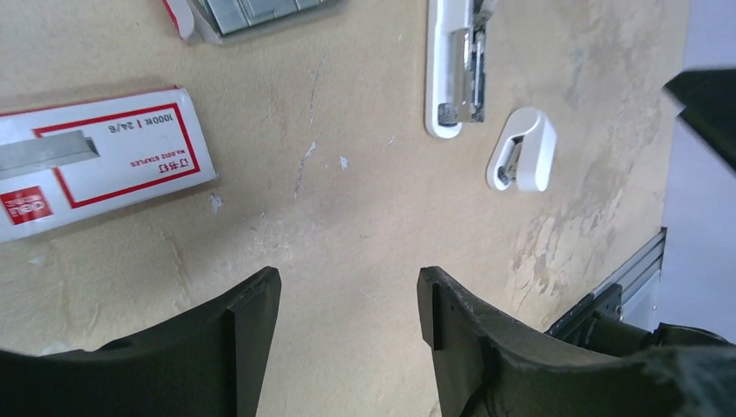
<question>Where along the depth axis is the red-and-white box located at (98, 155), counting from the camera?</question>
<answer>125 mm</answer>
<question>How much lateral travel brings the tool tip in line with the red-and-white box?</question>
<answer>left by 86 mm</answer>
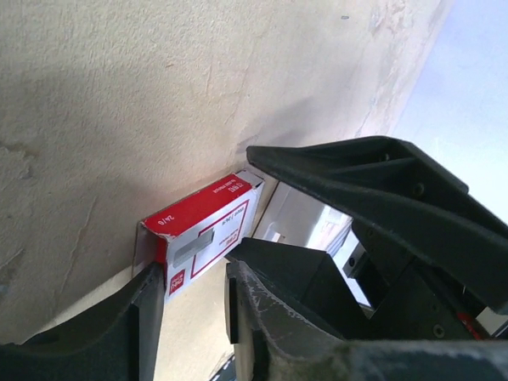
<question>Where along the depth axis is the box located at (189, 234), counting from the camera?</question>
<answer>149 mm</answer>
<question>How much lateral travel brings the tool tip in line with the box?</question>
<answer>left by 4 mm</answer>
